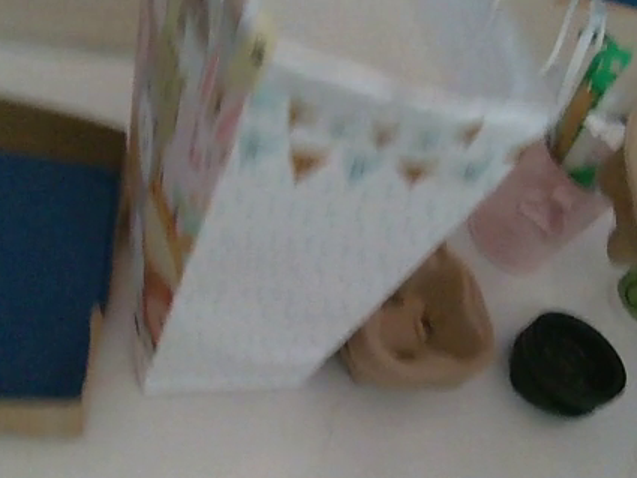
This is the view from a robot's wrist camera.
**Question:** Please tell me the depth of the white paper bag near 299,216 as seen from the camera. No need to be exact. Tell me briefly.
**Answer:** 25 centimeters, roughly.

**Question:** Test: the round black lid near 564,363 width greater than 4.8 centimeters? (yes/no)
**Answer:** yes

